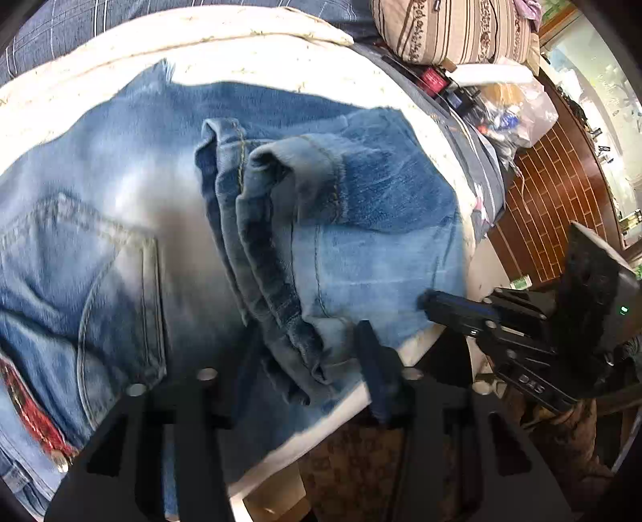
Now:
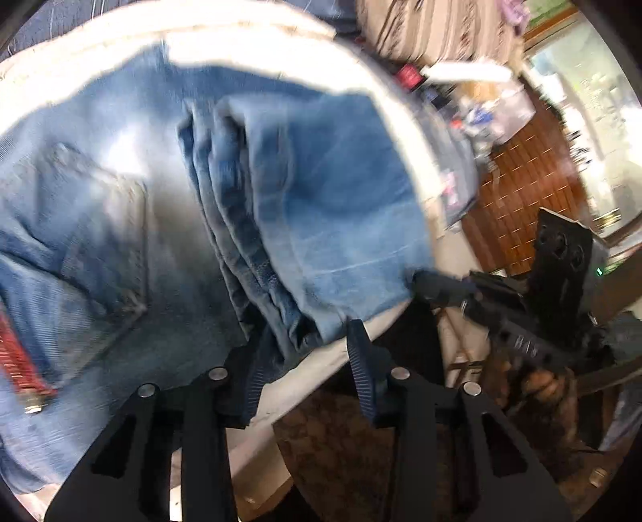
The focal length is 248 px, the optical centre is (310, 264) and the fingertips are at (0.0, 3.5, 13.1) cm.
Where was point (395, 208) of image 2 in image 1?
[426, 229]
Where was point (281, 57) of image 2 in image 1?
[300, 70]
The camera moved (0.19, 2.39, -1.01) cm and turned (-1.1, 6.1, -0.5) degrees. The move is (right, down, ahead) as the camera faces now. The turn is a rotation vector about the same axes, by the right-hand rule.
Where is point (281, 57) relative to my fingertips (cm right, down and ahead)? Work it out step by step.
In image 1: (300, 70)
Lens distortion: too large to triangulate
Depth ≈ 18.6 cm
Right of the camera ≈ -3.0 cm
Down from the camera ≈ -21.0 cm
From the fingertips = (right, down, depth) − fingertips = (-3.0, -21.0, 18.6) − (0.0, 3.5, 13.1) = (-3.0, -24.5, 5.5) cm
Between the fingers? no
